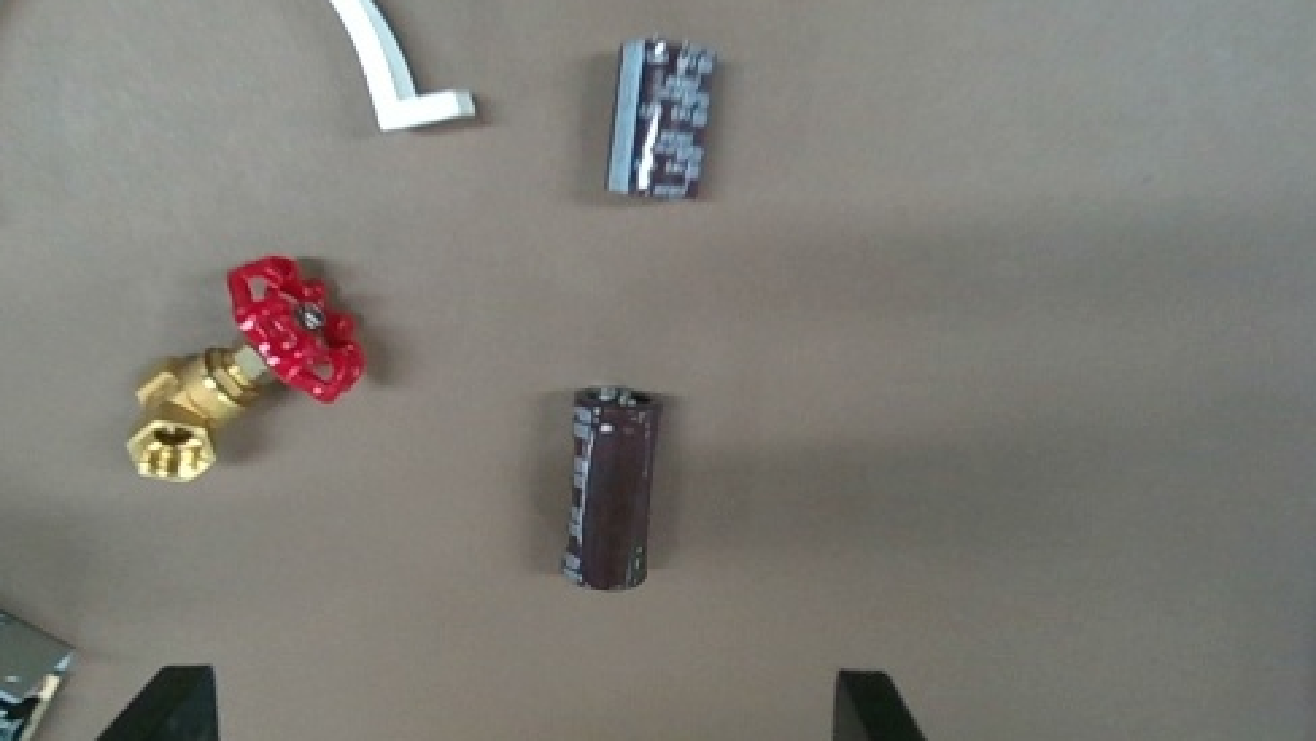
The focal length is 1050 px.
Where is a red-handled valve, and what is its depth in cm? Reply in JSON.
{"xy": [303, 340], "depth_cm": 31.2}
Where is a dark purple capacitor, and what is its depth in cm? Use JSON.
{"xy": [616, 421], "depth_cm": 33.0}
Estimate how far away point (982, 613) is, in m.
0.373
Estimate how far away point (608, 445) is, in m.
0.330
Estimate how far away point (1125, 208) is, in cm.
35.2
